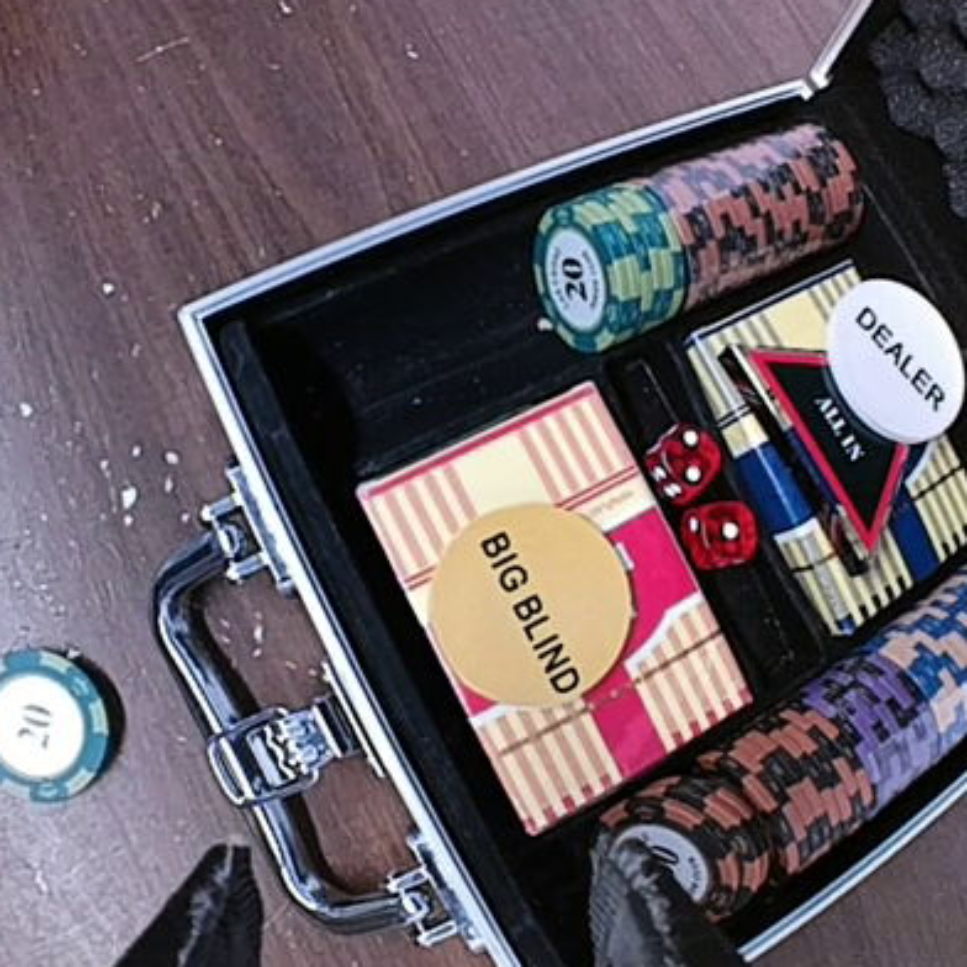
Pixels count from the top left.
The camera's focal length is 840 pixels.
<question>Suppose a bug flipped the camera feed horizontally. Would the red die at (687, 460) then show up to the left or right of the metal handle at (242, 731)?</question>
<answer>left</answer>
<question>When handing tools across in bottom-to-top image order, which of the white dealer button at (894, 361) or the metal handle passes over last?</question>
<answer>the white dealer button</answer>
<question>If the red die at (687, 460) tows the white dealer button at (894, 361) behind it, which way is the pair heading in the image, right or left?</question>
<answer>left</answer>
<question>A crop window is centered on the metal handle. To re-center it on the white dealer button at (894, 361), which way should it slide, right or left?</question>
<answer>right</answer>
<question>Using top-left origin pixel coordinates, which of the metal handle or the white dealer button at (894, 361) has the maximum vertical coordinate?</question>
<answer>the metal handle</answer>
